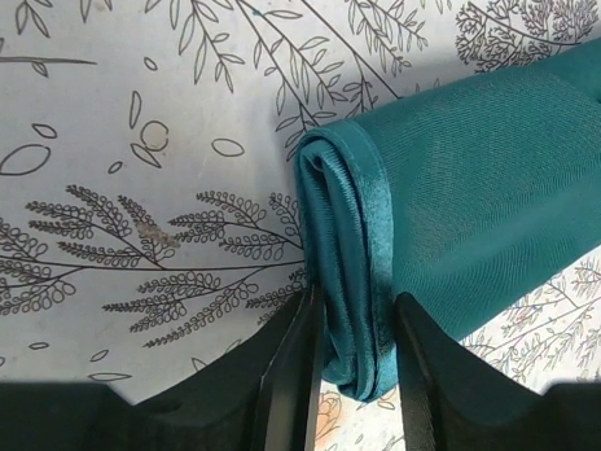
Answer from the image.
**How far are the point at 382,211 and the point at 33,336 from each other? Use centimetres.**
7.7cm.

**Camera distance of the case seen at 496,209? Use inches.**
6.1in.

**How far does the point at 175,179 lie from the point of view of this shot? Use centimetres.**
12.0cm.

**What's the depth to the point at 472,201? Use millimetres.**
150mm.

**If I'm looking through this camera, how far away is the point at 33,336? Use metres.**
0.114m.

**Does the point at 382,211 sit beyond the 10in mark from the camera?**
No.

